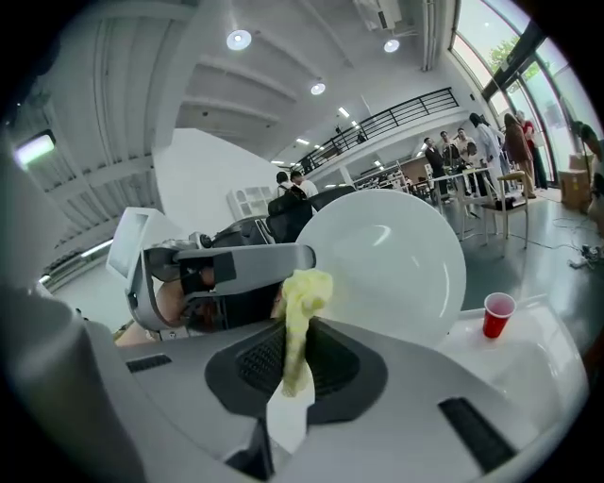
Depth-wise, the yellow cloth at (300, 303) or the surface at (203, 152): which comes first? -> the yellow cloth at (300, 303)
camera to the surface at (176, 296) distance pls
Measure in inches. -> 3.3 in
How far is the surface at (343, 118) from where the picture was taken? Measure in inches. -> 167.7 in
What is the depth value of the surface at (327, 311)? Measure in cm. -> 12.6 cm
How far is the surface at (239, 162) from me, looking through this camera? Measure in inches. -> 110.2 in
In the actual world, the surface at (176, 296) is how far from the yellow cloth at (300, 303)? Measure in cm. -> 9.3 cm
